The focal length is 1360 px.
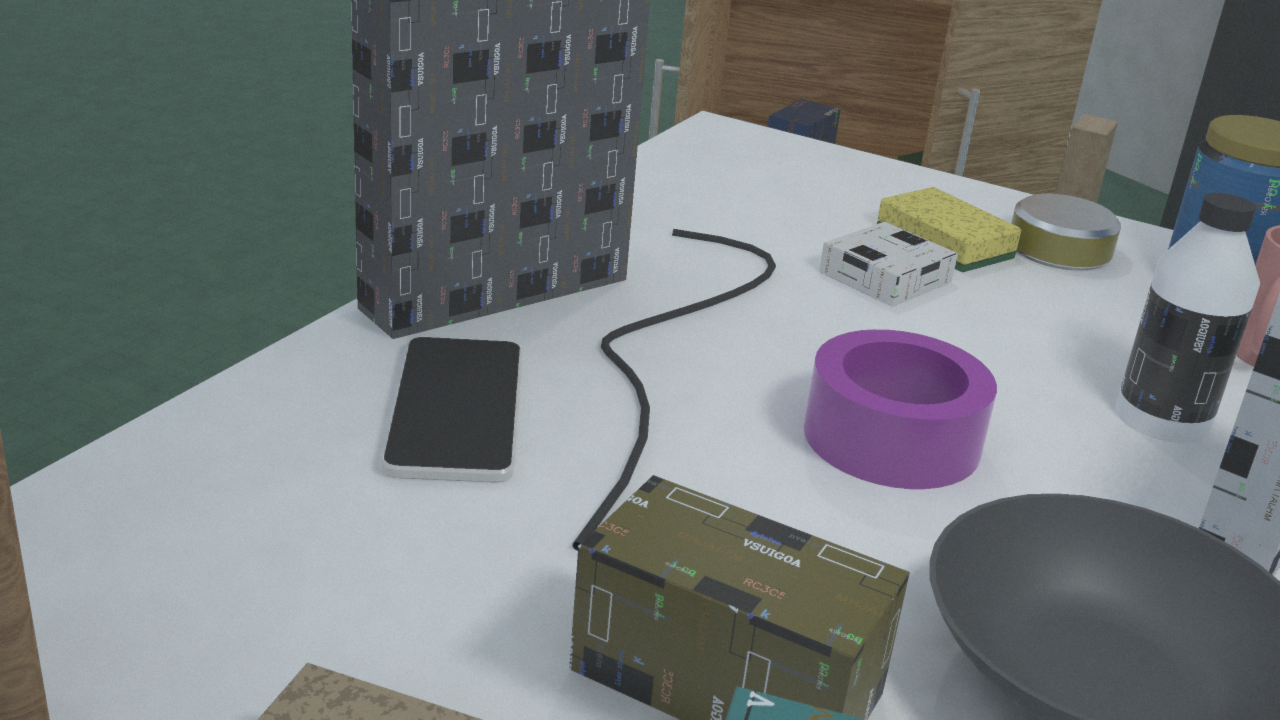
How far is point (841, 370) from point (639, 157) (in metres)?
0.482

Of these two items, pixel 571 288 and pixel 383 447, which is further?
pixel 571 288

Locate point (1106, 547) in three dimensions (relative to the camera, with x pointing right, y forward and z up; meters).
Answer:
(0.246, 0.715, -0.099)

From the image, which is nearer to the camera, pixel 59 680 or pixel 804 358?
pixel 59 680

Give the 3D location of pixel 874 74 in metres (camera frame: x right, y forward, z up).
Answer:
(0.383, 2.218, 0.466)

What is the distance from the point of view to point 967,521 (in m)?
0.695

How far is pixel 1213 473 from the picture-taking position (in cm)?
83.7

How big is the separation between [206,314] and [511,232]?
2.077m

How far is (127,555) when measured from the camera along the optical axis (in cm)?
68.2

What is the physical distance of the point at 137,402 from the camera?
2.513 metres

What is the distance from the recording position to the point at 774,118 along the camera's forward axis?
2.081 meters

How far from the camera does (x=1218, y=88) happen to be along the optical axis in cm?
344.7

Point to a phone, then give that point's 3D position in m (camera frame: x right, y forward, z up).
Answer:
(455,411), at (-0.110, 0.812, -0.031)

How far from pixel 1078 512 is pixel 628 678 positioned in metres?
0.266

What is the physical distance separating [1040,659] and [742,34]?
170.2 cm

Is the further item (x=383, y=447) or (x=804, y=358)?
(x=804, y=358)

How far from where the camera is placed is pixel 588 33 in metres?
0.889

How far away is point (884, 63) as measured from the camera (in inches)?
86.89
